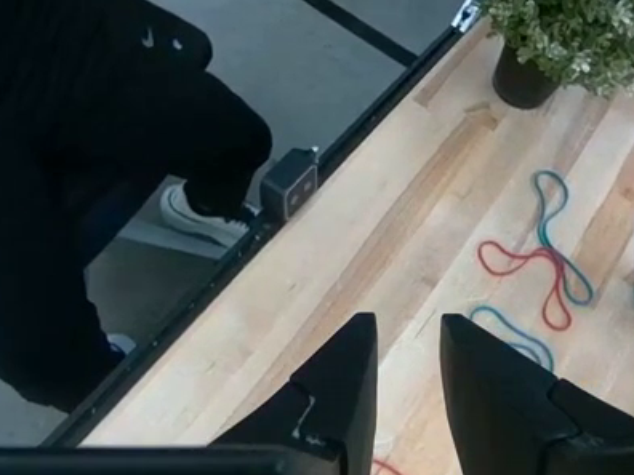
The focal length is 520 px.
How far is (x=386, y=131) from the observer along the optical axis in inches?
20.84

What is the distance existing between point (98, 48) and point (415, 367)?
1.715 ft

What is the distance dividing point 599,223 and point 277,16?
1457mm

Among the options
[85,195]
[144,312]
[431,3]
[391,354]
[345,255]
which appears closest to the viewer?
[391,354]

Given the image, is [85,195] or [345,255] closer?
[345,255]

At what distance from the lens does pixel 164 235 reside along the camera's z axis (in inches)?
48.98

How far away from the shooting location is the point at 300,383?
0.074m

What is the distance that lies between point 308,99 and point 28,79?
3.443 feet

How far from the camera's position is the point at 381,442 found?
1.295ft

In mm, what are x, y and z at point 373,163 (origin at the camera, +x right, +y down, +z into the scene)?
(57, -72, 511)

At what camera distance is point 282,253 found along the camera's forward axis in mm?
460

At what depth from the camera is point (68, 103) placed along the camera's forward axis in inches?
24.80

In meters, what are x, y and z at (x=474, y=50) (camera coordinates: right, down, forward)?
(0.183, -0.217, 0.594)

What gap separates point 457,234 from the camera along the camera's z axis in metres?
0.482

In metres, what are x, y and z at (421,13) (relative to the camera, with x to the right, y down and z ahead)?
(0.365, -0.774, 1.793)

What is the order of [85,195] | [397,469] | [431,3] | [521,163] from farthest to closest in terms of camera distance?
1. [431,3]
2. [85,195]
3. [521,163]
4. [397,469]

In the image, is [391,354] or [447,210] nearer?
[391,354]

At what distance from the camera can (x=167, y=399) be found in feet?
1.311

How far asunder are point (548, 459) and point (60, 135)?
674 mm

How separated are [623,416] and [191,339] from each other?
0.389 metres

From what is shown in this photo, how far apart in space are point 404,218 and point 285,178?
123 mm

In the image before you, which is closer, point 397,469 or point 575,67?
point 397,469

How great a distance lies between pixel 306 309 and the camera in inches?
17.26
